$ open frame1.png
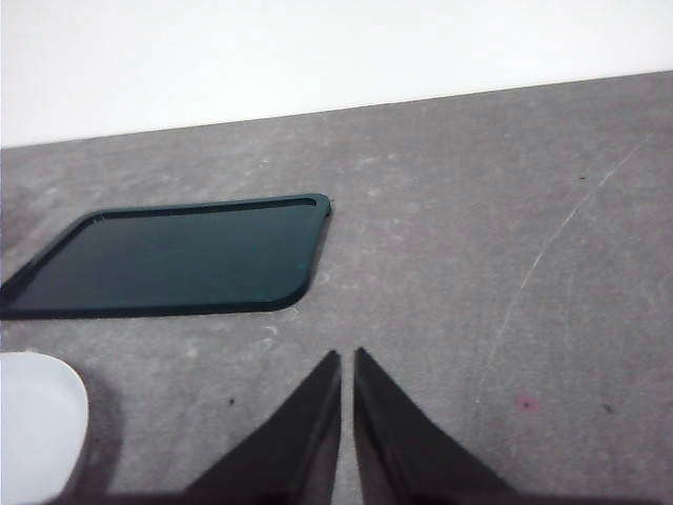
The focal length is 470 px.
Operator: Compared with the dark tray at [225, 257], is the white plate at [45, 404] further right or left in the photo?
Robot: Left
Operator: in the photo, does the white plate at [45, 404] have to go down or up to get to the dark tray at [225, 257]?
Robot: Up
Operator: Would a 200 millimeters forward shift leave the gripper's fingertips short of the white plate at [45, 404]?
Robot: Nope
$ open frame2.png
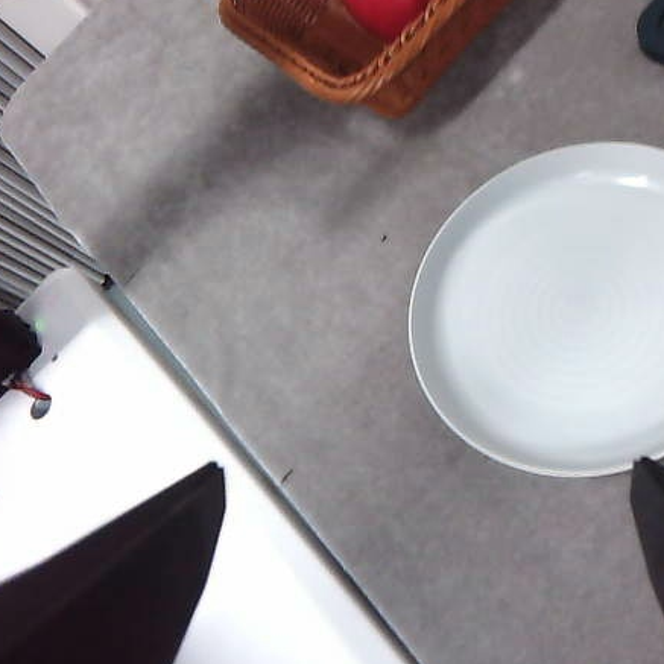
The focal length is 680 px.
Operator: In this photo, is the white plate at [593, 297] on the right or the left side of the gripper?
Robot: Right
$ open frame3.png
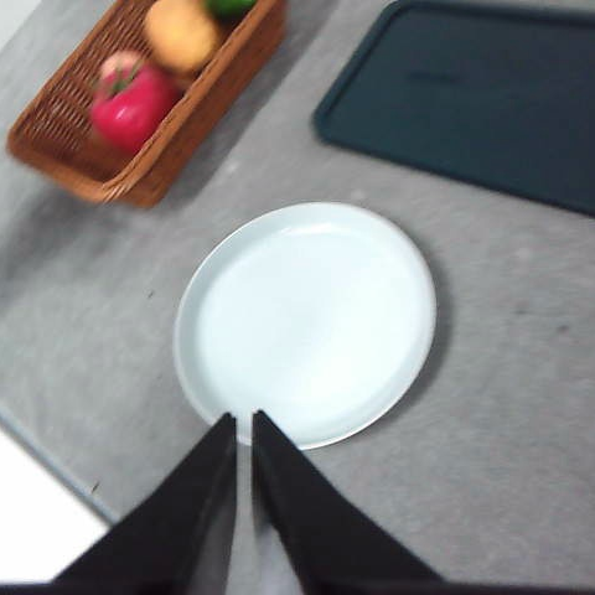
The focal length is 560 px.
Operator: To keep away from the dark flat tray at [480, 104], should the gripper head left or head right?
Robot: Left
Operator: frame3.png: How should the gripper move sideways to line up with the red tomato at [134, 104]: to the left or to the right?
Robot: Left
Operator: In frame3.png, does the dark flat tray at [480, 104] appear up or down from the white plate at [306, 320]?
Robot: Up
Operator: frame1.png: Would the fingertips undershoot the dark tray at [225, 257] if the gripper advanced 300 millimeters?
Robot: Nope
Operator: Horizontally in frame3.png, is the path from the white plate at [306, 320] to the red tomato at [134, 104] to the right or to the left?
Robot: Left
